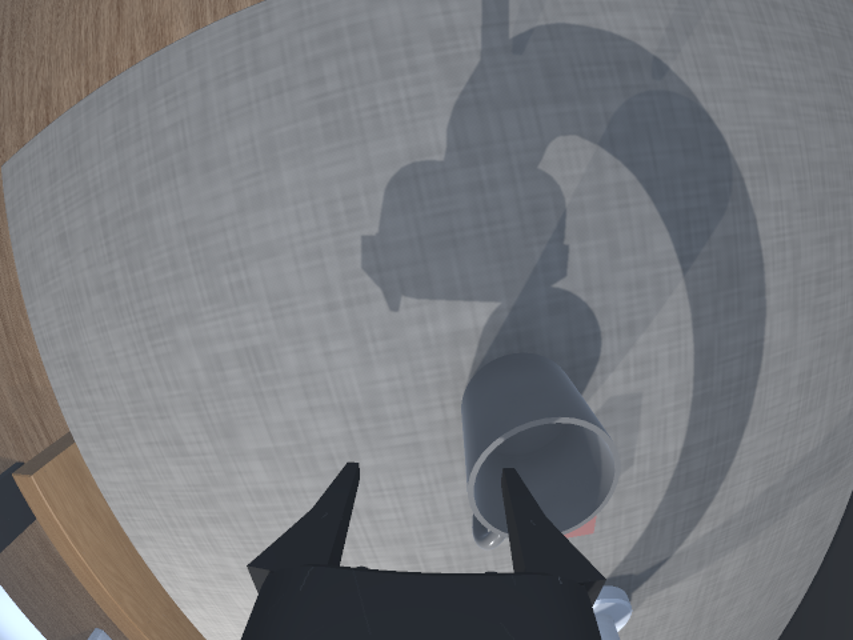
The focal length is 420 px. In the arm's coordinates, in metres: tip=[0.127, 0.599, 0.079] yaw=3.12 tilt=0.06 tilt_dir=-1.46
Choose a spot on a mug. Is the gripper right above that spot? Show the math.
Mug: pixel (539, 454)
Where the gripper would land: (435, 380)
Error right in the image ≈ 0.074 m
Error up in the image ≈ -0.049 m
Image right, in the arm's axes = (cos(yaw), sin(yaw)) = (cos(3.12), sin(3.12)) = (-1.000, 0.022)
Image up, in the arm's axes = (-sin(yaw), cos(yaw)) = (-0.022, -1.000)
Move = error right × image right + error up × image up = 0.074 × (-1.000, 0.022) + (-0.049) × (-0.022, -1.000) = (-0.073, 0.051) m
Target = tip + move = (0.127, 0.599) + (-0.073, 0.051) = (0.054, 0.650) m
Distance to move = √((-0.073)² + 0.051²) = 0.089 m
Lined up (within 0.02 m)? 0.089 ≥ 0.02, so no
